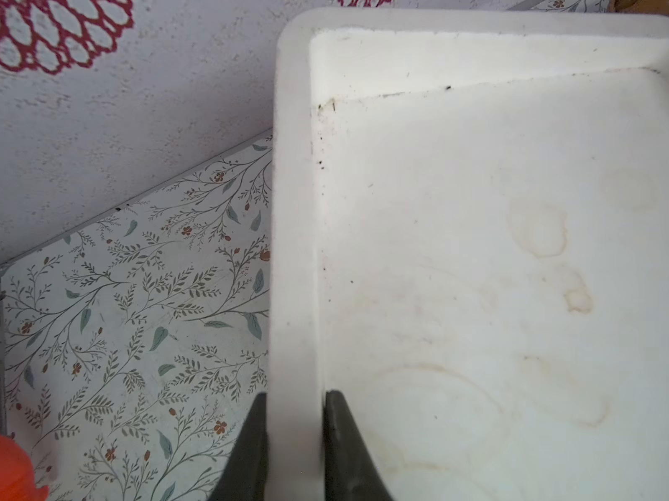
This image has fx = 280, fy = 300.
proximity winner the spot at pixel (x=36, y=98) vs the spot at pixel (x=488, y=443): The spot at pixel (x=488, y=443)
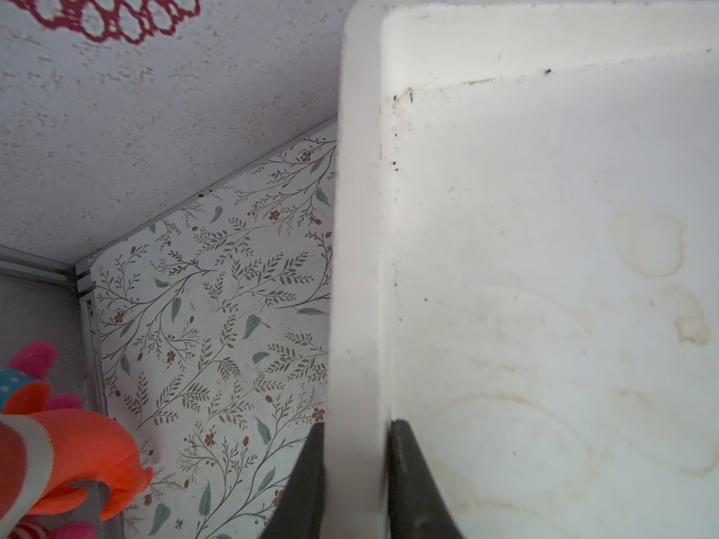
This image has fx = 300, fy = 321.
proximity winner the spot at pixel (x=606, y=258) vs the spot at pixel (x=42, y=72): The spot at pixel (x=606, y=258)
